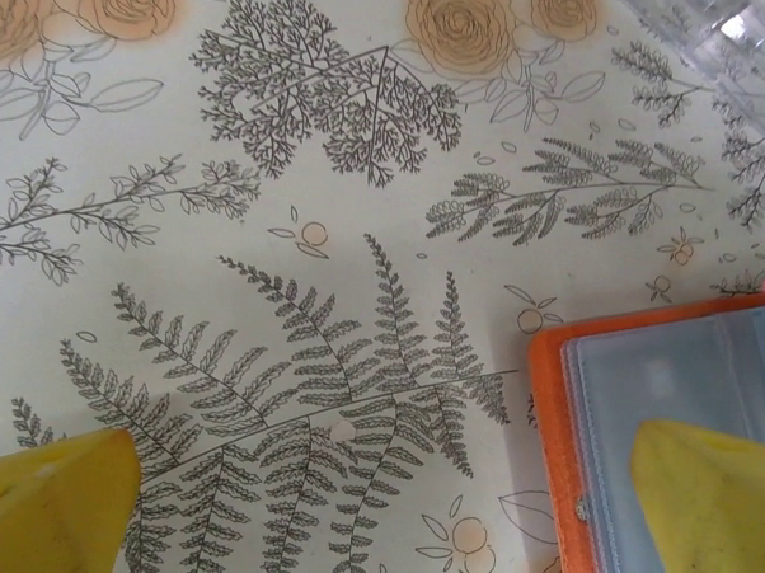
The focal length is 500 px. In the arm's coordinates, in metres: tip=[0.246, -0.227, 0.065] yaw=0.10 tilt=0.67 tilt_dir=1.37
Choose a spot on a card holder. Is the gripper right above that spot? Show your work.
Card holder: pixel (704, 370)
Going straight down, the gripper lands at: (342, 420)
Error right in the picture ≈ 0.113 m
Error up in the picture ≈ 0.012 m
Picture right, in the arm's axes = (cos(yaw), sin(yaw)) = (cos(0.10), sin(0.10)) = (0.995, 0.100)
Picture up, in the arm's axes = (-sin(yaw), cos(yaw)) = (-0.100, 0.995)
Move = error right · picture right + error up · picture up = 0.113 · (0.995, 0.100) + 0.012 · (-0.100, 0.995) = (0.111, 0.023) m
Goal = tip + move = (0.246, -0.227) + (0.111, 0.023) = (0.357, -0.204) m
Distance to move = √(0.111² + 0.023²) = 0.113 m
Lined up (within 0.02 m)? 0.113 ≥ 0.02, so no
